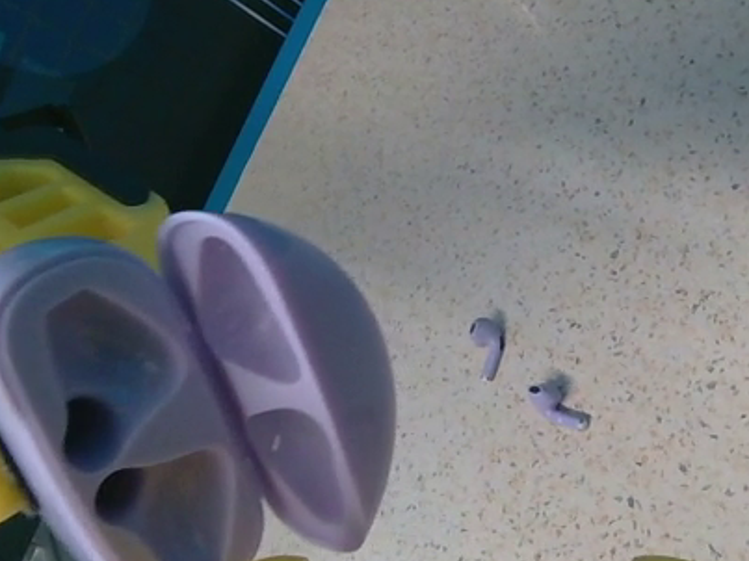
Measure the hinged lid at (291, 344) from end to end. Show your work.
True size ≈ 4.4 cm
Edges: (233, 214), (372, 522)
Size in the image = sqrt((372 - 233)^2 + (522 - 214)^2) = 338 px
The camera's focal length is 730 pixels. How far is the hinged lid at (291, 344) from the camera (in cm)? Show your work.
Depth = focal length * true size / size in the image = 730 * 4.4 / 338 = 9.5 cm
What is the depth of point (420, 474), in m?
0.392
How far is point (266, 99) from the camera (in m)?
0.740
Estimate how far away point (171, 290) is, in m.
0.093
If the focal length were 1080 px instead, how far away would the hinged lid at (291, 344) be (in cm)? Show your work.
Depth = focal length * true size / size in the image = 1080 * 4.4 / 338 = 14.1 cm
